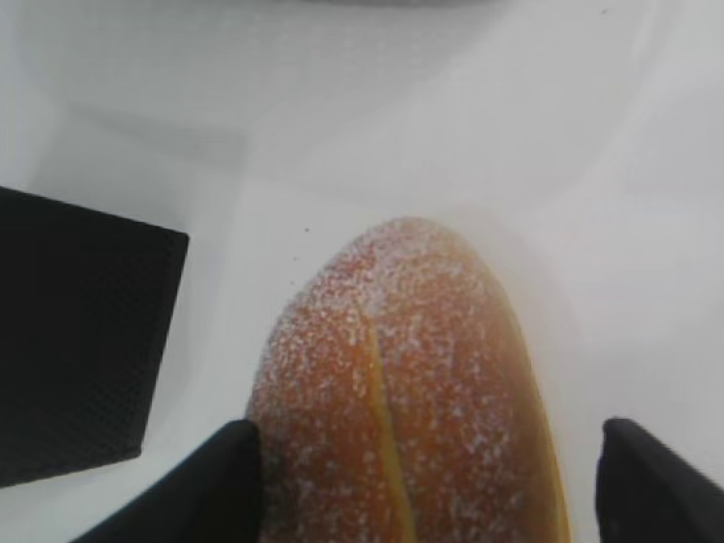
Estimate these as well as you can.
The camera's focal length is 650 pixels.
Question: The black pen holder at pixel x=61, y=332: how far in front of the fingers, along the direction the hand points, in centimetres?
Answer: About 5.4cm

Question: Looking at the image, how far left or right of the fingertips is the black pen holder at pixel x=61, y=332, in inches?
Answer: 3.8in left

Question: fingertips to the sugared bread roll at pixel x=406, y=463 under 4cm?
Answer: Yes

